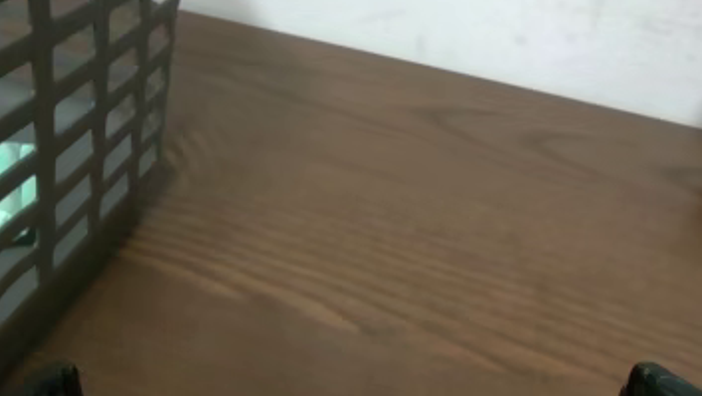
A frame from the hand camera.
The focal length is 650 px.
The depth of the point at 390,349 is 32.5 cm.
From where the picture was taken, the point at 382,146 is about 48.3 cm away.
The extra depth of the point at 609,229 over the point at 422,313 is 9.2 cm.
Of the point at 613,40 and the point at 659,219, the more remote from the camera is the point at 613,40.
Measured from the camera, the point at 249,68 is 55.7 cm away.
